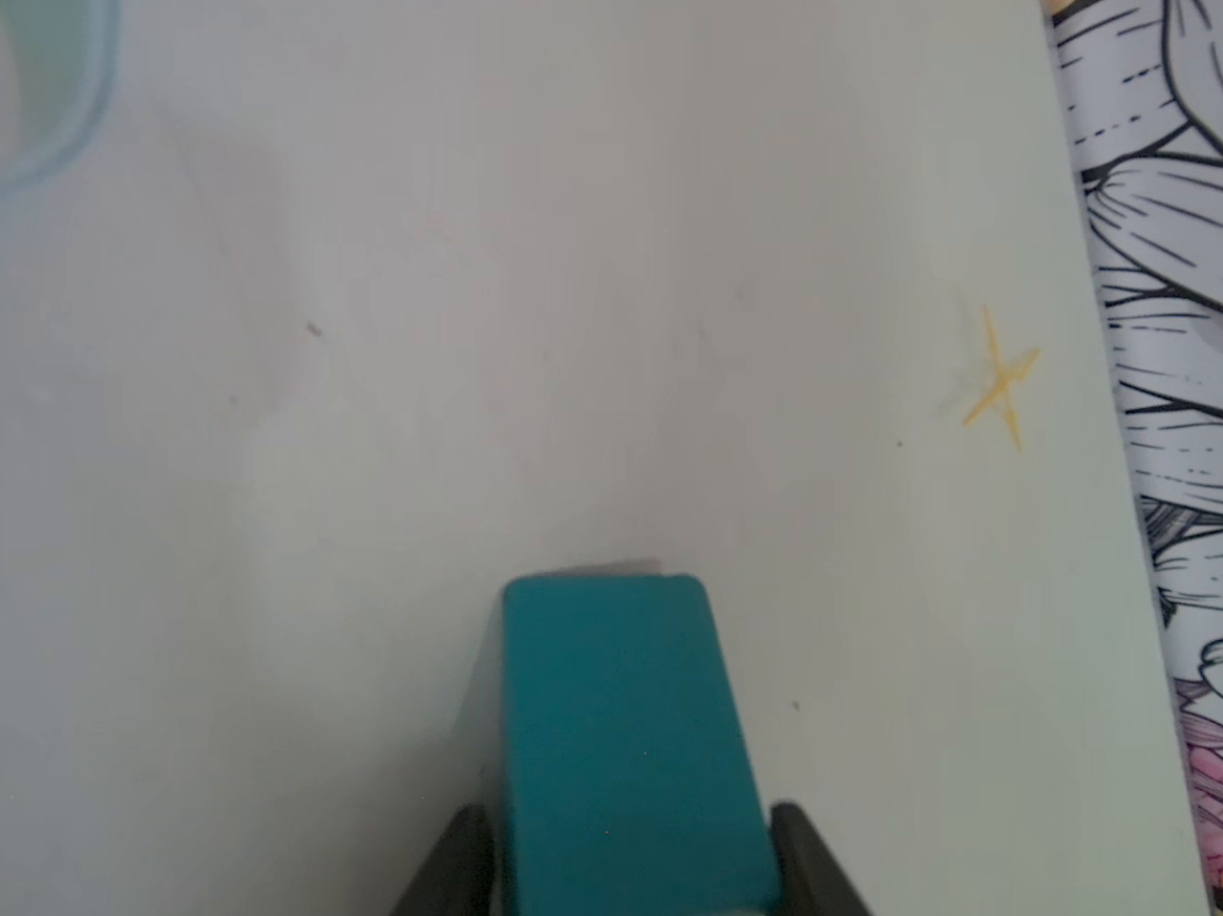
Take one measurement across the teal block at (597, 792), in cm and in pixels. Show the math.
Actual size ≈ 3.0 cm
Edges: (504, 792), (757, 792)
Size in the image = 757 - 504 = 253 px
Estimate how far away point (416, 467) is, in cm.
9.0
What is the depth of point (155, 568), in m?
0.075
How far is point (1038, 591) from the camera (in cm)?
17.8
